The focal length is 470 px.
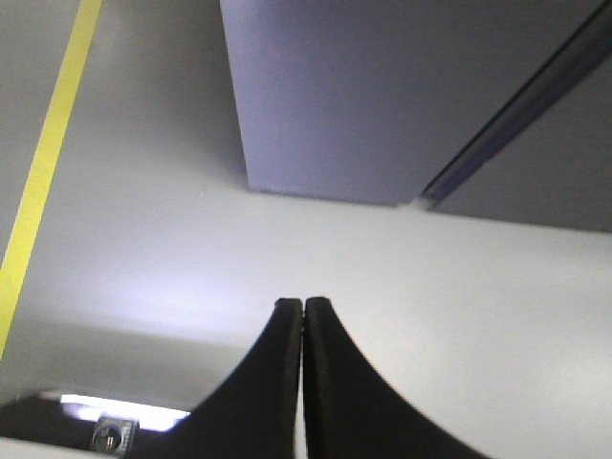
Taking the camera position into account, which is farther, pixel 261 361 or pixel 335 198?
pixel 335 198

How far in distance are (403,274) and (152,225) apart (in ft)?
1.824

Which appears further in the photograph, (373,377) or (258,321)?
(258,321)

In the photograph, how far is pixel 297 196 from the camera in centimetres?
104.6

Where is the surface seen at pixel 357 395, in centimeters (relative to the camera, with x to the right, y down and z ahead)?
(0.7, 2.8, 7.5)

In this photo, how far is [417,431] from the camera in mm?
65

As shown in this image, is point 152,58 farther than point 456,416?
Yes

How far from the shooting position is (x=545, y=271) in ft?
3.370

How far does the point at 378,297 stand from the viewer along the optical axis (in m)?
1.003

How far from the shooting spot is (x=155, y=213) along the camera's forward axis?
3.373 ft

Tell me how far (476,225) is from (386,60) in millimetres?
611

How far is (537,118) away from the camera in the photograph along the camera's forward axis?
1.979ft

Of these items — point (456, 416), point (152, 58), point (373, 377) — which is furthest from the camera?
point (152, 58)

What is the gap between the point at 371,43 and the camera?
505 mm

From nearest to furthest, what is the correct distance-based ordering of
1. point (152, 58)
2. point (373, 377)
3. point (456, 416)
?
point (373, 377), point (456, 416), point (152, 58)

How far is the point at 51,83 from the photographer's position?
1.091 metres

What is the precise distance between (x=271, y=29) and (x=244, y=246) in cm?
59.0

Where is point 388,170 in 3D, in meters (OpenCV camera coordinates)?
(0.134, -0.089, 0.838)

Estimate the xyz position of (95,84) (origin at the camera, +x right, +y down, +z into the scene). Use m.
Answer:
(-0.512, -0.319, 1.092)

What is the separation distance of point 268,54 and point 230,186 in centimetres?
53.4

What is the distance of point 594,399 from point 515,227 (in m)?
0.385

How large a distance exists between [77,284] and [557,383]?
102.0 centimetres

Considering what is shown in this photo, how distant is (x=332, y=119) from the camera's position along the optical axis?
67.2 cm
